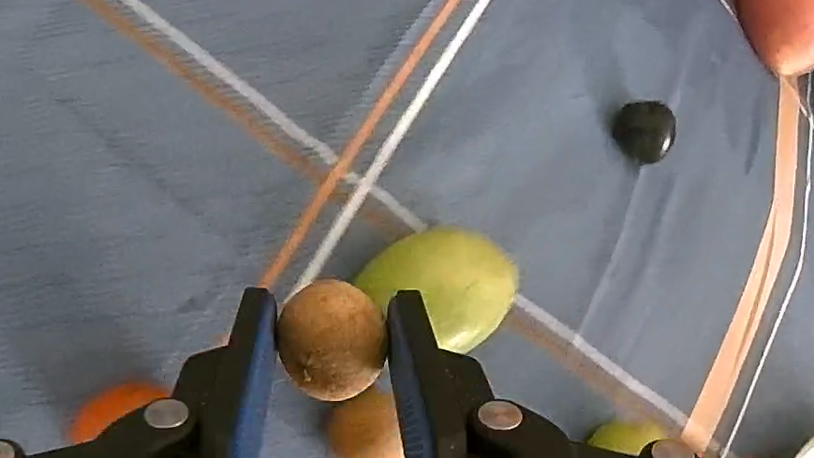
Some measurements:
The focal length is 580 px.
If the image is cropped to the columns between its right edge and the small brown round fruit @ (333,337)'s center, is the green fruit @ (463,273)'s center inside the crop?
yes

In pixel coordinates, is x of the small brown round fruit @ (333,337) minus x of the green fruit @ (463,273) negative or positive?
negative

